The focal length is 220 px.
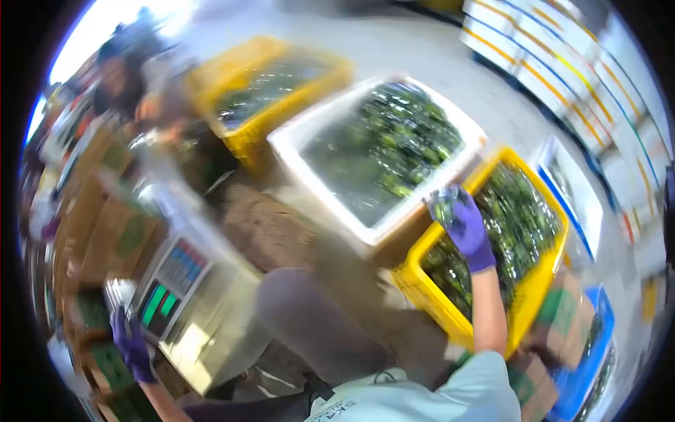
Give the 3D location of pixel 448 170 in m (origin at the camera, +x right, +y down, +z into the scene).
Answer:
(0.275, -0.128, 0.560)

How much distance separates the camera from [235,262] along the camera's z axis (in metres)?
0.412

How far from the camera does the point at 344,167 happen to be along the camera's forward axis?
2.339ft

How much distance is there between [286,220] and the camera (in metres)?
0.551

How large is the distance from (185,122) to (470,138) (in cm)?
107.1

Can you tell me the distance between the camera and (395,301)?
701 millimetres

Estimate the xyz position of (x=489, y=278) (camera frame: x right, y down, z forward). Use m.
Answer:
(0.265, 0.120, 0.341)

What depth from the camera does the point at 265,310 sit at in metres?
0.315

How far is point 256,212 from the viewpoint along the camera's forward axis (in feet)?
1.827

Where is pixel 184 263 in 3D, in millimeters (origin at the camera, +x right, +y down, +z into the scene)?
(-366, 104, 363)

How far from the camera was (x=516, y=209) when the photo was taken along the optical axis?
0.610 meters

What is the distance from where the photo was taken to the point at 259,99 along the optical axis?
724mm

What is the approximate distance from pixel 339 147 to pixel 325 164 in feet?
0.247

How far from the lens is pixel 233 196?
577mm
